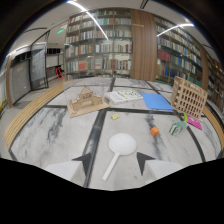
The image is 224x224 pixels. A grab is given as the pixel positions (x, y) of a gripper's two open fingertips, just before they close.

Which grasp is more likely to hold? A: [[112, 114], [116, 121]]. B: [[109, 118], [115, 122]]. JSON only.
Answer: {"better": "A", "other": "misses"}

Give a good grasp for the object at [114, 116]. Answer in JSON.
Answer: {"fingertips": [[110, 119], [119, 116]]}

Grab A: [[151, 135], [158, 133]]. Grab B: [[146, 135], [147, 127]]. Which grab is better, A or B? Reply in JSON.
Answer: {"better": "A", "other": "misses"}

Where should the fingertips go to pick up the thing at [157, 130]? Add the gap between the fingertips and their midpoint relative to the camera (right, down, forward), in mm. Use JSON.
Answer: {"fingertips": [[148, 130], [159, 135]], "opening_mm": 63, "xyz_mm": [203, 98, 381]}

